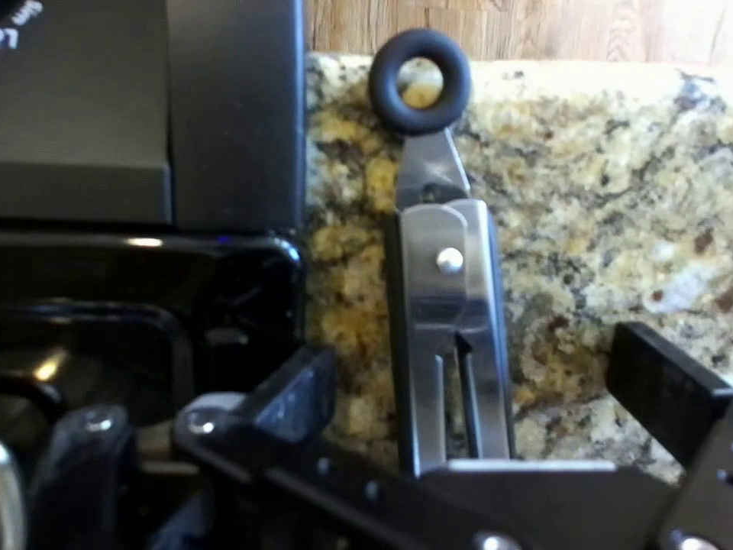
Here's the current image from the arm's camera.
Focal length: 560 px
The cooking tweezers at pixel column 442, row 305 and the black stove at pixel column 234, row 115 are 0.066 m apart.
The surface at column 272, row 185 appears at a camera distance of 0.134 m.
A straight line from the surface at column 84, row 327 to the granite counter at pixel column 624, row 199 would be 0.143 m long.
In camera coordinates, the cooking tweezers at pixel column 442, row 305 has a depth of 0.136 m.
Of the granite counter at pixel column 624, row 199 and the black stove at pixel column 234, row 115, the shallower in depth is the black stove.
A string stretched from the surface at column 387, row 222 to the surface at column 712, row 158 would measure 0.087 m.
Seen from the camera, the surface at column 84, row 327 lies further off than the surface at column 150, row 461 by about 0.043 m.
